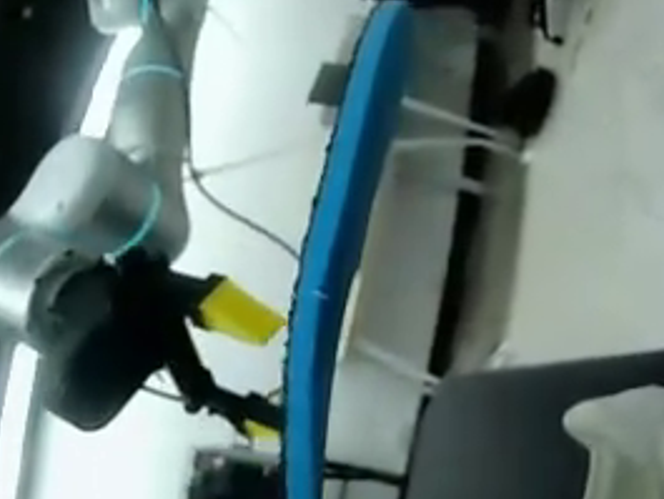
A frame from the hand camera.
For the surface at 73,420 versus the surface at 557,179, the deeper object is the surface at 557,179.
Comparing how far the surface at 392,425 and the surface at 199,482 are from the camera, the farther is the surface at 392,425.
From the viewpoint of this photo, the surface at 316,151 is 334cm away.
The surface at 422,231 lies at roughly 327cm from the camera.
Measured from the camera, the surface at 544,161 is 247cm away.
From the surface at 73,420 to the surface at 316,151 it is 314cm.
